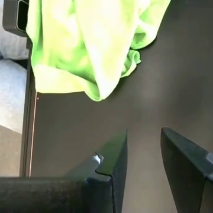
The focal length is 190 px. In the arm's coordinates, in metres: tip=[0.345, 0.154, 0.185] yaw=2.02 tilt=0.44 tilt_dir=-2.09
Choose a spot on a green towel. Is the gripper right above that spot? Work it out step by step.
Green towel: pixel (90, 41)
Where the gripper would land: (169, 119)
Offset right in the image ≈ -0.096 m
Offset up in the image ≈ 0.102 m
Image right, in the arm's axes = (cos(yaw), sin(yaw)) = (cos(2.02), sin(2.02)) = (-0.434, 0.901)
Image up, in the arm's axes = (-sin(yaw), cos(yaw)) = (-0.901, -0.434)
Move = offset right × image right + offset up × image up = -0.096 × (-0.434, 0.901) + 0.102 × (-0.901, -0.434) = (-0.050, -0.131) m
New position = tip + move = (0.345, 0.154) + (-0.050, -0.131) = (0.295, 0.023) m
Length of the move = √((-0.050)² + (-0.131)²) = 0.140 m
Lined up (within 0.02 m)? 0.140 ≥ 0.02, so no
